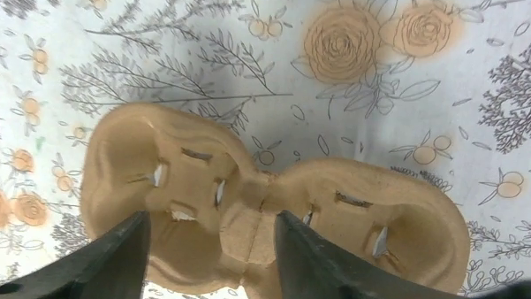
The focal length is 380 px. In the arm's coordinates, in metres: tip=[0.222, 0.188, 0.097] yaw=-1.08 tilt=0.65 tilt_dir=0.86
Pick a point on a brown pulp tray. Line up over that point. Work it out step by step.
Brown pulp tray: at (169, 164)
Spot straight below the gripper: (238, 181)
Error right in the image ~ -0.057 m
Error up in the image ~ -0.007 m, after correcting for the viewing angle (in raw pixels, the point is above the landing spot)
Image right, in the arm's axes = (cos(yaw), sin(yaw)) = (cos(-1.08), sin(-1.08)) = (0.471, -0.882)
Image up, in the arm's axes = (-sin(yaw), cos(yaw)) = (0.882, 0.471)
Move = error right * image right + error up * image up = -0.057 * (0.471, -0.882) + (-0.007) * (0.882, 0.471) = (-0.033, 0.047) m
Target = tip + move = (0.222, 0.188) + (-0.033, 0.047) = (0.189, 0.235) m
Distance to move = sqrt((-0.033)**2 + 0.047**2) = 0.057 m
Lined up before the move (within 0.02 m)? 0.057 >= 0.02, so no
